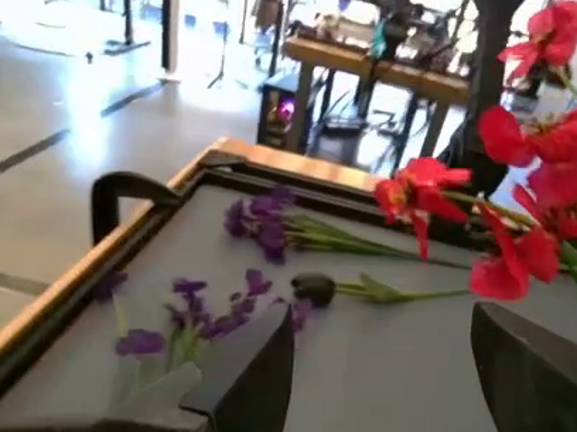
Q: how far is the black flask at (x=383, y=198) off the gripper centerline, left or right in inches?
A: Not visible
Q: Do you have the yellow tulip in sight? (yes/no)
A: No
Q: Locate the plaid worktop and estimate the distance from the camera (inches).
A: Not in view
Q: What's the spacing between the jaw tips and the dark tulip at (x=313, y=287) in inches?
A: 14.6 in
